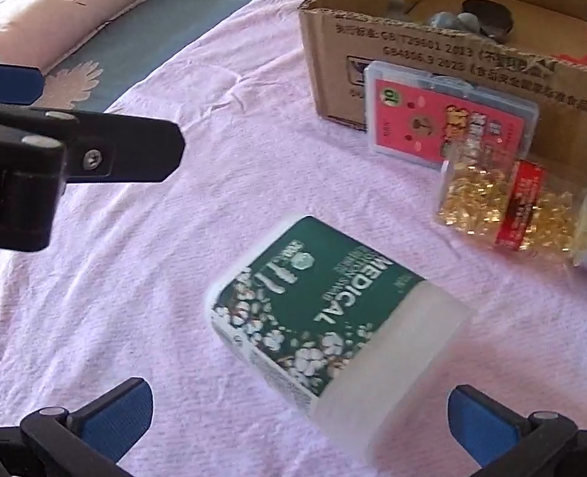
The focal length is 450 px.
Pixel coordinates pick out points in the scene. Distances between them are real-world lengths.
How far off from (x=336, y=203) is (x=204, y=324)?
0.09 meters

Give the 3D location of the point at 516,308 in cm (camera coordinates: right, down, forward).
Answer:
(9.9, 3.0, 18.6)

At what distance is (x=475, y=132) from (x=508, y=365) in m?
0.11

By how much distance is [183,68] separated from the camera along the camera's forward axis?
0.35m

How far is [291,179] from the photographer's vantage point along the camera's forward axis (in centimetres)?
25.6

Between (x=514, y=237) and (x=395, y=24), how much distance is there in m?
0.12

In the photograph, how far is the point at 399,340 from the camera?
0.14m

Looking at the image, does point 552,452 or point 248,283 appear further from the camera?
point 248,283

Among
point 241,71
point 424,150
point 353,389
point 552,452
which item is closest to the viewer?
point 552,452

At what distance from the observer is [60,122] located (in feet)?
0.29

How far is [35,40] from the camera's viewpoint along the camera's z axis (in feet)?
1.76

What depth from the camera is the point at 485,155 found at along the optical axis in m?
0.19

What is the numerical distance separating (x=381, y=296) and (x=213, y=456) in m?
0.09

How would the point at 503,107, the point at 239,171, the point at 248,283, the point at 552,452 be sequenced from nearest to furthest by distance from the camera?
1. the point at 552,452
2. the point at 248,283
3. the point at 503,107
4. the point at 239,171

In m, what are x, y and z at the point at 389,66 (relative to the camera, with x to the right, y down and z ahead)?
(0.048, -0.087, 0.218)

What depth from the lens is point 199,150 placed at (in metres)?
0.28

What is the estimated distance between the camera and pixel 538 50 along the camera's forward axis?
11.47 inches

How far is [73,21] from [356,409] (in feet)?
2.24

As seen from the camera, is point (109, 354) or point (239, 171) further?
point (239, 171)

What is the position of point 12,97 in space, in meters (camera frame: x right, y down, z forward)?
(-0.125, -0.066, 0.172)

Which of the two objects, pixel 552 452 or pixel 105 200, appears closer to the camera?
pixel 552 452

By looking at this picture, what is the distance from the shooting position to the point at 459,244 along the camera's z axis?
21.1 cm

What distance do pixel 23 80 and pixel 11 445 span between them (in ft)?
0.54
